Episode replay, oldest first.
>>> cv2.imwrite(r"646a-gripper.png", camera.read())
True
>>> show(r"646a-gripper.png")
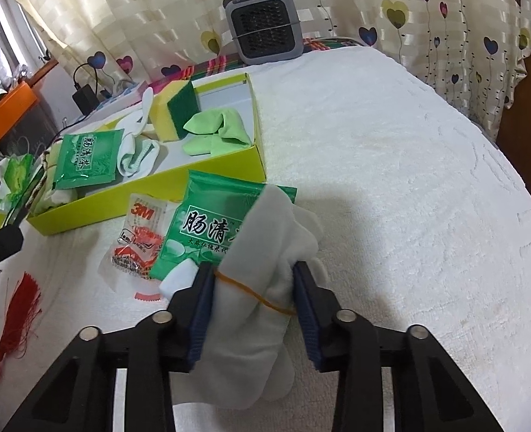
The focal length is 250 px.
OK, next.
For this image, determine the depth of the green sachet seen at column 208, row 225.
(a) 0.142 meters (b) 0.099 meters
(a) 0.142 meters
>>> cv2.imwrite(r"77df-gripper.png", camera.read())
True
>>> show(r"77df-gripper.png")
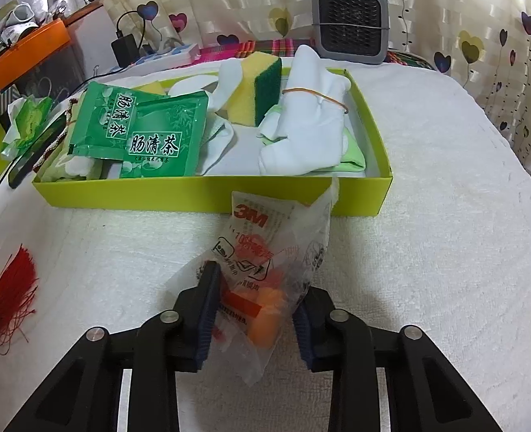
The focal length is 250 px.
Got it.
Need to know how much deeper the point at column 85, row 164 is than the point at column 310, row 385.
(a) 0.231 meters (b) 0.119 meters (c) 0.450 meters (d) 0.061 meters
(d) 0.061 meters
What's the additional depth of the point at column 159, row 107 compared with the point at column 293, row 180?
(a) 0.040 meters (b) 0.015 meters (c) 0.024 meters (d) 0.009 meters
(a) 0.040 meters
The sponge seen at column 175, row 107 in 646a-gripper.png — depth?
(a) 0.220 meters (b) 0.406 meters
(a) 0.220 meters
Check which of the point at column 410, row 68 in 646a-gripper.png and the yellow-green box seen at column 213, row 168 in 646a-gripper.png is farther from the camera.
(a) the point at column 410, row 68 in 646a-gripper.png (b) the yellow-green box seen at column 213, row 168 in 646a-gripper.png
(a) the point at column 410, row 68 in 646a-gripper.png
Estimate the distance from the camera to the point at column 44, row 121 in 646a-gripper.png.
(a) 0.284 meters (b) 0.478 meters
(b) 0.478 meters
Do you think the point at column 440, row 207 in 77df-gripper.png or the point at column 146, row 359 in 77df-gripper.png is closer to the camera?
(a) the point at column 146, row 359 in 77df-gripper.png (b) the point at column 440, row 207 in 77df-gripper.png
(a) the point at column 146, row 359 in 77df-gripper.png
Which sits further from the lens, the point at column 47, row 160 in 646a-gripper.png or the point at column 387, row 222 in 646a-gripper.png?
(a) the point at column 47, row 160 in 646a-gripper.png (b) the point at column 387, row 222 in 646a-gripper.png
(a) the point at column 47, row 160 in 646a-gripper.png
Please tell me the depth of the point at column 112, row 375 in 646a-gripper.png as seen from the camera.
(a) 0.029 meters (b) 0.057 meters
(b) 0.057 meters
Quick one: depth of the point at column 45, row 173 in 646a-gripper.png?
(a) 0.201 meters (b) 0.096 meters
(a) 0.201 meters
